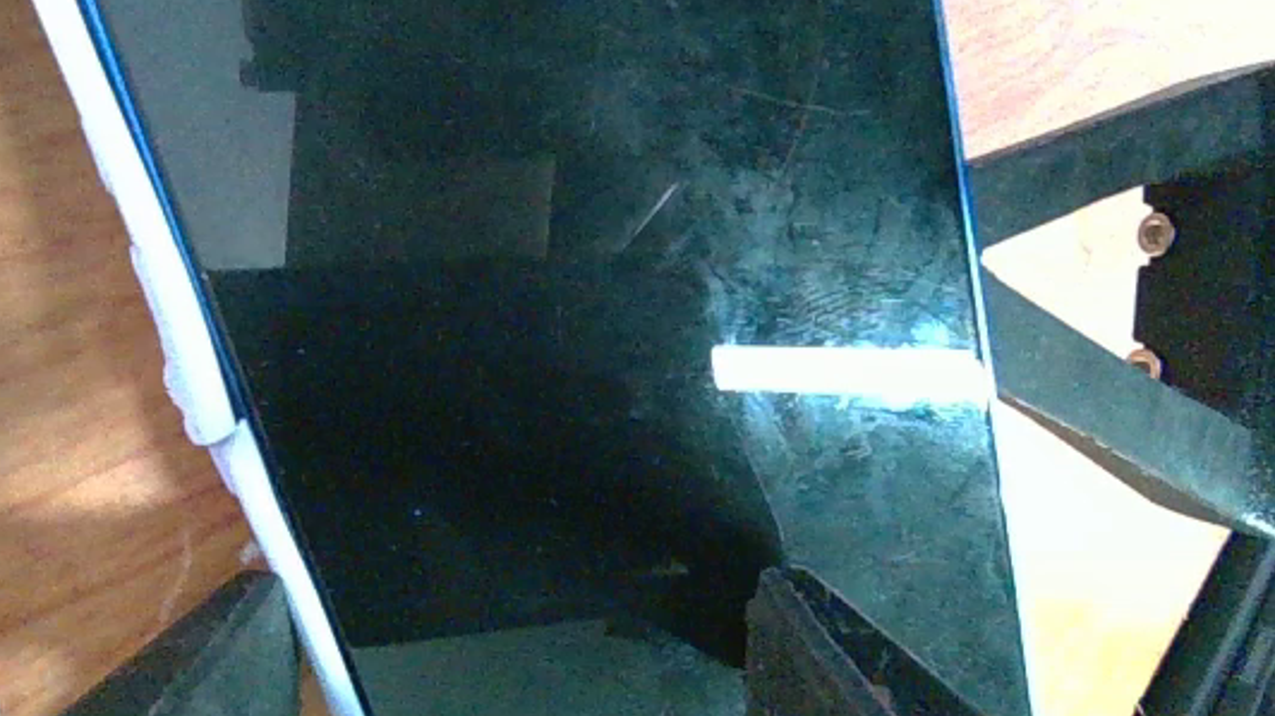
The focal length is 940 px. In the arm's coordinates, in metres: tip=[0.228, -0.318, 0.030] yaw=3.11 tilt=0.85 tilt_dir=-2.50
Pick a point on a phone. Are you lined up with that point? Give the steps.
Phone: pixel (499, 44)
Spot straight below the gripper: (523, 628)
Offset right in the picture ≈ -0.011 m
Offset up in the picture ≈ 0.056 m
Picture right, in the arm's axes = (cos(yaw), sin(yaw)) = (cos(3.11), sin(3.11)) = (-1.000, 0.032)
Picture up, in the arm's axes = (-sin(yaw), cos(yaw)) = (-0.032, -1.000)
Move = offset right × picture right + offset up × picture up = -0.011 × (-1.000, 0.032) + 0.056 × (-0.032, -1.000) = (0.009, -0.056) m
New position = tip + move = (0.228, -0.318) + (0.009, -0.056) = (0.237, -0.374) m
Distance to move = √(0.009² + (-0.056)²) = 0.057 m
Lined up (within 0.02 m)? 0.057 ≥ 0.02, so no
